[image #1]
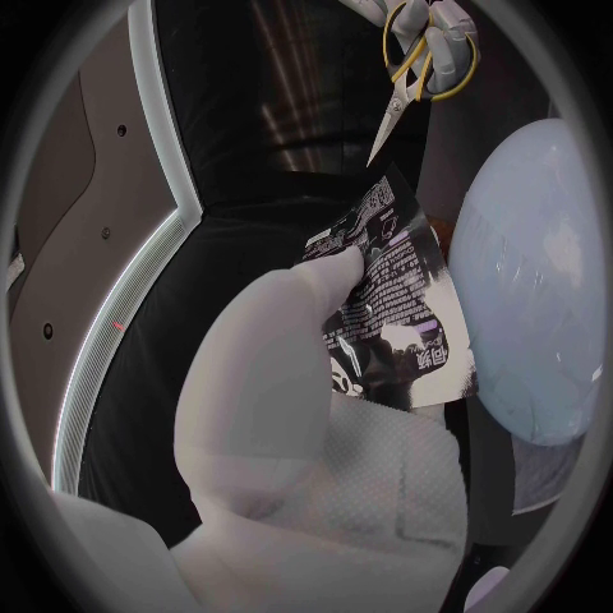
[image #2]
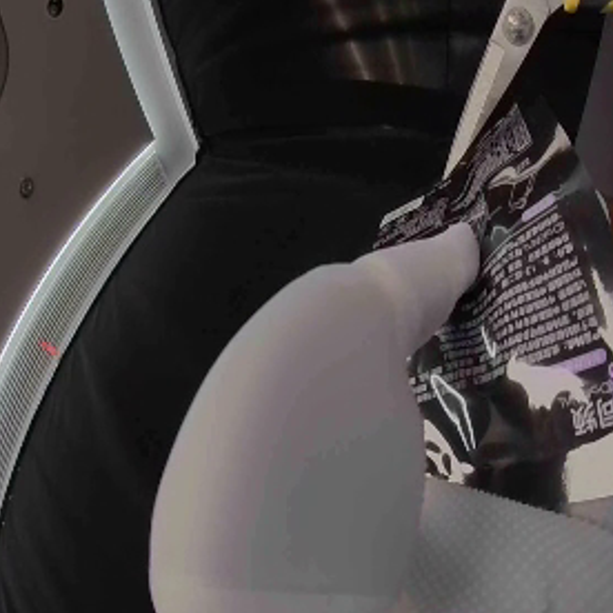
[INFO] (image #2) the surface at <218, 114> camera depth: 1.414 m
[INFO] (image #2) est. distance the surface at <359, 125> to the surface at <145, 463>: 1.210 m
